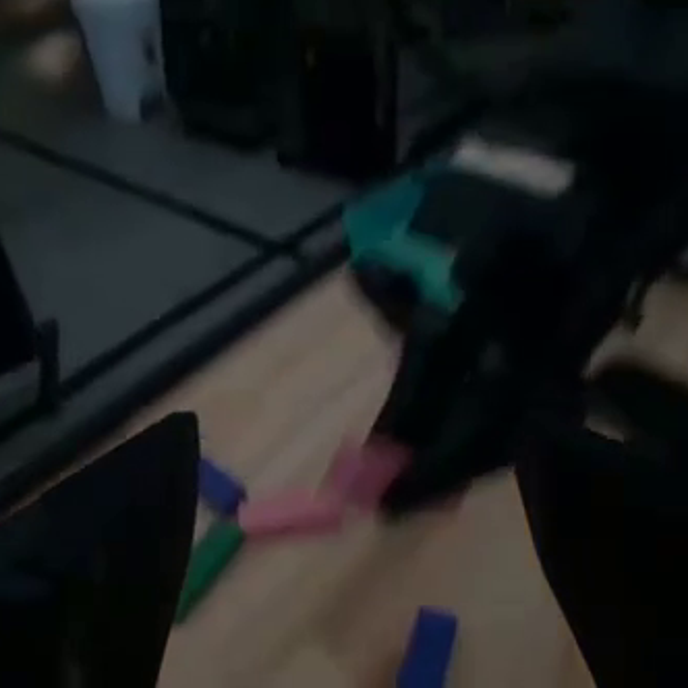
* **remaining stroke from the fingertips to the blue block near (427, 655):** 21.9 centimeters
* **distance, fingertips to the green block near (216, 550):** 40.5 centimeters
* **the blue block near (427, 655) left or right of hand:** right
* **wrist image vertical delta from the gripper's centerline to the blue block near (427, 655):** down 27.7 centimeters
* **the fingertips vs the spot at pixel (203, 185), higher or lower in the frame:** lower
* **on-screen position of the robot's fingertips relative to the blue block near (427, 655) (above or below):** above
